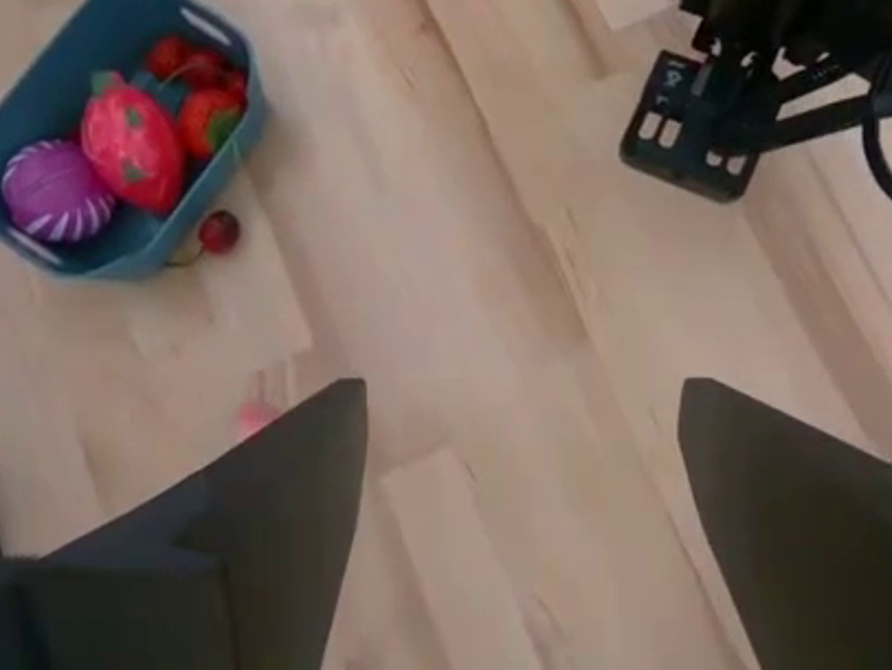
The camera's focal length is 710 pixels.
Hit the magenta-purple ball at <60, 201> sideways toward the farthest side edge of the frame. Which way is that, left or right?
Right.
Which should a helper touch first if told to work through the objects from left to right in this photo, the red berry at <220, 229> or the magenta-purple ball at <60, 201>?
The magenta-purple ball.
